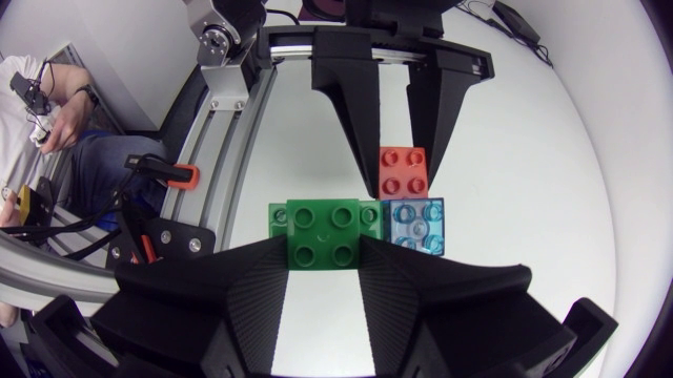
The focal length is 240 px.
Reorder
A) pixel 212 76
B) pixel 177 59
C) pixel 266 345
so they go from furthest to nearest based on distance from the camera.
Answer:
pixel 177 59 > pixel 212 76 > pixel 266 345

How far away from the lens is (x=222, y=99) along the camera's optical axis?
0.962 ft

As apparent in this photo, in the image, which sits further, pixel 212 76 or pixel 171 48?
pixel 171 48

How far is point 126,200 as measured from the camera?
8.10 inches

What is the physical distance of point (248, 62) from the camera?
0.896ft

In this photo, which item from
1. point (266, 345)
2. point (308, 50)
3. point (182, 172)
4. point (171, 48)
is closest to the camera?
point (266, 345)

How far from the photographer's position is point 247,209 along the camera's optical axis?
0.274m

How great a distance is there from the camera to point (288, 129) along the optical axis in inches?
12.78

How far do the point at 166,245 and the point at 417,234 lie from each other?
238 millimetres

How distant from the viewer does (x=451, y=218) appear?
27.4 cm

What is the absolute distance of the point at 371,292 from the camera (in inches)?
3.10

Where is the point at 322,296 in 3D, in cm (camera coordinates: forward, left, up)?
(23.5, 0.6, -12.8)

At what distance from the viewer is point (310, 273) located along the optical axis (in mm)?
245

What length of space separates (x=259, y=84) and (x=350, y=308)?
12.15 inches

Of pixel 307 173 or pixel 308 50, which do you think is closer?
pixel 308 50

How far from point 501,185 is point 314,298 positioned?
1.011ft

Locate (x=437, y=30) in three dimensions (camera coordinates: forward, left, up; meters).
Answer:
(0.108, -0.063, 0.084)

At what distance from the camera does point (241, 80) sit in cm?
27.1

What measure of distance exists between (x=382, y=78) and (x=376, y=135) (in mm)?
303

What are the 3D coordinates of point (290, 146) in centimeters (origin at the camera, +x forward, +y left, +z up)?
(31.3, 4.9, 4.0)

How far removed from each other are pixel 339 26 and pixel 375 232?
0.110 metres

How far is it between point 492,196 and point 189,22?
443mm

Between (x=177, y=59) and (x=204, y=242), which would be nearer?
(x=204, y=242)
